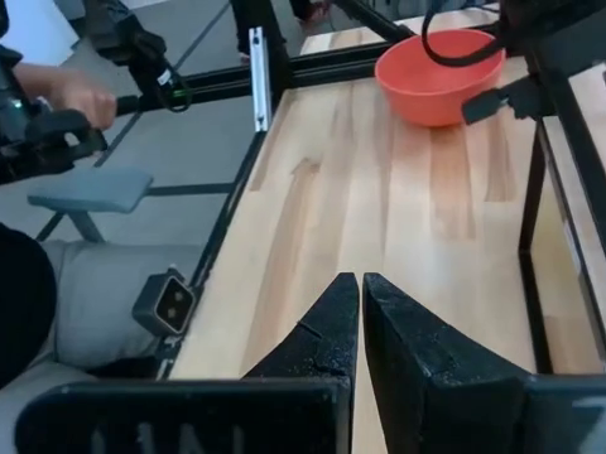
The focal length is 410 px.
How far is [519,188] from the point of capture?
1.340ft

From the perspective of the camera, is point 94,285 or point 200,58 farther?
point 200,58

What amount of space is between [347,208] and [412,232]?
0.083m

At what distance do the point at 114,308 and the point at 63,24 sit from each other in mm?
4333

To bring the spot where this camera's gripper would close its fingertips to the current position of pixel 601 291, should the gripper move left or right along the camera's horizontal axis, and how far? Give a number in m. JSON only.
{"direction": "right", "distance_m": 0.116}

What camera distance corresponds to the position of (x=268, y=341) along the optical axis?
1.247 ft

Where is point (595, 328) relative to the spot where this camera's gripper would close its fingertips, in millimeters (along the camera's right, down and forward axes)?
(109, 26, 61)

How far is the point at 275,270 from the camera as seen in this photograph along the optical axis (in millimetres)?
432

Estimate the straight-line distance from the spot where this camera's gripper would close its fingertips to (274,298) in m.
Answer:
0.310

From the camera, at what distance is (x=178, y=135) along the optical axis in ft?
8.406

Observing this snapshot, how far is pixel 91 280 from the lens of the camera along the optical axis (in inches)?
28.64

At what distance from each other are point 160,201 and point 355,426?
201.0 centimetres

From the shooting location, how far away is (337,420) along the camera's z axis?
0.118 ft

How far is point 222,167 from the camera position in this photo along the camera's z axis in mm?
2185

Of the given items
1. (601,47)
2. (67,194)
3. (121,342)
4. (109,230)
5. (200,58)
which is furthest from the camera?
(200,58)

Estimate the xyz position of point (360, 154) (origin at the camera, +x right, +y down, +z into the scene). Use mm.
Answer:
(73, -92, 518)

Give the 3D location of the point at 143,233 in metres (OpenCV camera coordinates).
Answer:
(-0.756, 0.033, 2.002)

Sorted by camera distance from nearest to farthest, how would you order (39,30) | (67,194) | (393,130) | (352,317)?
1. (352,317)
2. (393,130)
3. (67,194)
4. (39,30)

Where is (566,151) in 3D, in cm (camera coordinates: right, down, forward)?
(15.4, -4.4, 23.1)

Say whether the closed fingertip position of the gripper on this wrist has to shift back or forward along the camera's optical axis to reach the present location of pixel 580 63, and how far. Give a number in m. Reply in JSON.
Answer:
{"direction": "forward", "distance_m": 0.158}

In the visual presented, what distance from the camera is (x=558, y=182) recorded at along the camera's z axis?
0.220 meters

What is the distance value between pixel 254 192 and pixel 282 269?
0.455ft

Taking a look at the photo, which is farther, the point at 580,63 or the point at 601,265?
the point at 580,63

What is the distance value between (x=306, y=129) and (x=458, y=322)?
0.360 meters

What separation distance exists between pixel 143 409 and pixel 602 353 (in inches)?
7.49

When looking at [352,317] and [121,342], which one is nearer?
[352,317]

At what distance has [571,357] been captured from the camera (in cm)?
29.3
